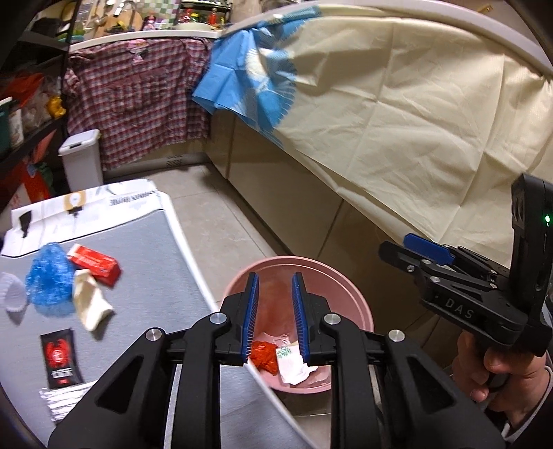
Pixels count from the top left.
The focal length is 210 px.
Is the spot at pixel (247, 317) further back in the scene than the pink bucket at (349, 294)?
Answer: No
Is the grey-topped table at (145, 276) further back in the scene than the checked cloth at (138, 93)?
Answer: No
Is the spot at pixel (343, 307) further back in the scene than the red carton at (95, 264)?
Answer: Yes
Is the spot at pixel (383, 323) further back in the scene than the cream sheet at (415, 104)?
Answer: Yes
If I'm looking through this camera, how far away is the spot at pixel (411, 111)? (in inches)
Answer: 9.7 inches
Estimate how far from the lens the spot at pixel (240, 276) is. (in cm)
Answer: 34.3 centimetres
